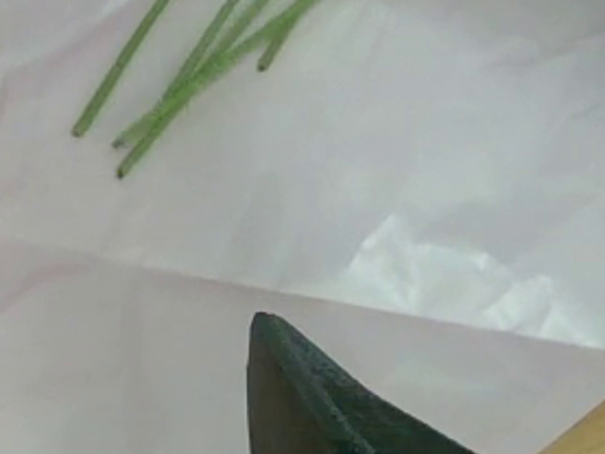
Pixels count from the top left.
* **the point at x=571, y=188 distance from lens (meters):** 0.442
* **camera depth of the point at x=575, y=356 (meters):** 0.414
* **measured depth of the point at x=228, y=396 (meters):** 0.385
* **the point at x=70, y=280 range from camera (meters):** 0.391
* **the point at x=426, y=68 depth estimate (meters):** 0.454
